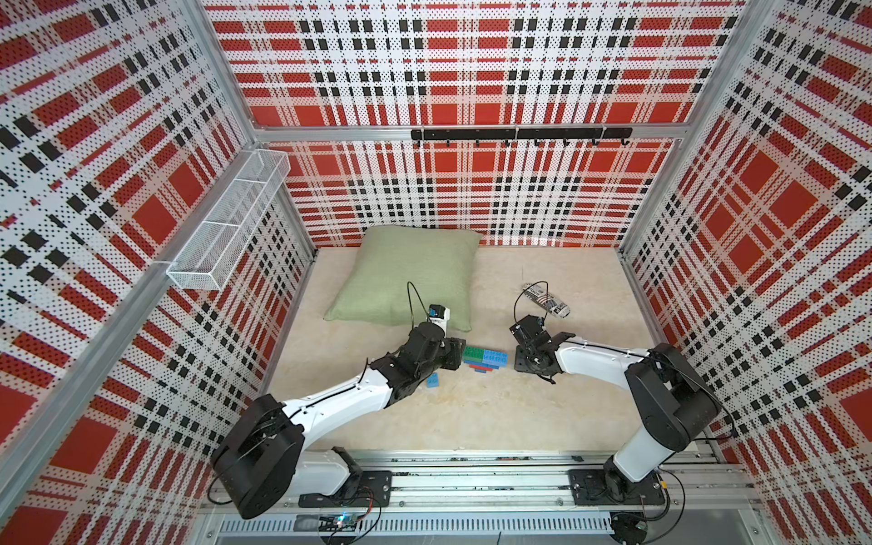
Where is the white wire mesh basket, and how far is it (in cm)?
(208, 262), 69.6 cm
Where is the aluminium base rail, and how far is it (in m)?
(387, 495), 0.735 m
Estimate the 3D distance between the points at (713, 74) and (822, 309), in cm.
59.6
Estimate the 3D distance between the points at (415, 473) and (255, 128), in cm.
97.4
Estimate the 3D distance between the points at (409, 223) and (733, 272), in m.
0.954
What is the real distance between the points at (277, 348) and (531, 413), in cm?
78.4
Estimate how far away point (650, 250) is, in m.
1.145
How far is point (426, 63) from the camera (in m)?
0.801
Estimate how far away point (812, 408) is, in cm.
62.8
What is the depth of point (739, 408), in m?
0.790
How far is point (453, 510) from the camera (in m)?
0.730
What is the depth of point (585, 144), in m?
0.972
